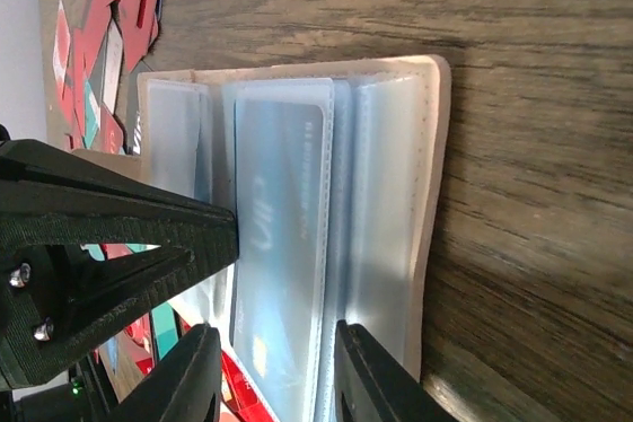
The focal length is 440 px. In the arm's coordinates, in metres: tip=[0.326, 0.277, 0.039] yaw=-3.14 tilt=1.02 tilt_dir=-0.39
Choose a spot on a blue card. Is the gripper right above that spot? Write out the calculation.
Blue card: pixel (272, 226)
Where the gripper would land: (327, 334)
Gap right in the image ≈ -0.023 m
Gap up in the image ≈ 0.022 m
Image right, in the arm's axes = (cos(yaw), sin(yaw)) = (cos(-3.14), sin(-3.14)) = (-1.000, -0.002)
Image up, in the arm's axes = (-sin(yaw), cos(yaw)) = (0.002, -1.000)
Move = gap right × image right + gap up × image up = -0.023 × (-1.000, -0.002) + 0.022 × (0.002, -1.000) = (0.023, -0.022) m
Target = tip + move = (0.326, 0.277) + (0.023, -0.022) = (0.349, 0.255) m
Length of the move = √(0.023² + (-0.022)²) = 0.032 m
Lined up (within 0.02 m)? 0.032 ≥ 0.02, so no
